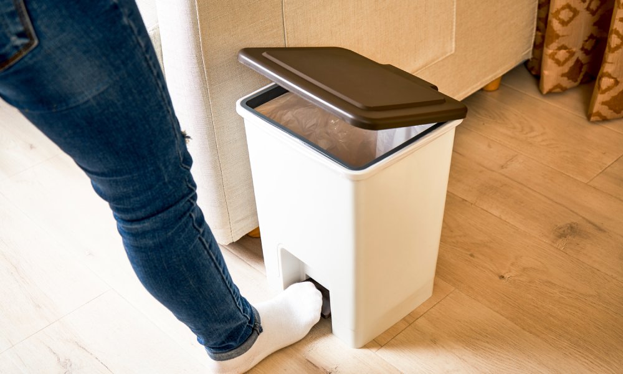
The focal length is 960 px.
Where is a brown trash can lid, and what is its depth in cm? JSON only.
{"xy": [354, 86], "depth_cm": 123.1}
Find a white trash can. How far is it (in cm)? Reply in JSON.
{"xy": [351, 179], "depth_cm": 117.4}
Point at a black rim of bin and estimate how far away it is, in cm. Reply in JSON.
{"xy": [280, 91], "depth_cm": 133.6}
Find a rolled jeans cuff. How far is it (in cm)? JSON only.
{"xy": [242, 346], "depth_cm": 128.3}
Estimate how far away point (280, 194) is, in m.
1.30
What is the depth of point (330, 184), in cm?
120.8
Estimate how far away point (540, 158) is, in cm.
164.1
